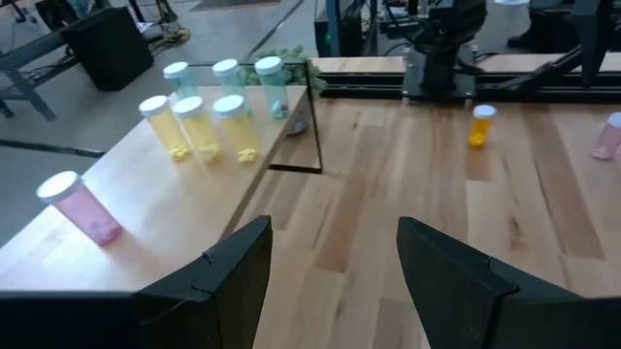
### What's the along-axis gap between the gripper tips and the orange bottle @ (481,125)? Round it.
Around 0.36 meters to go.

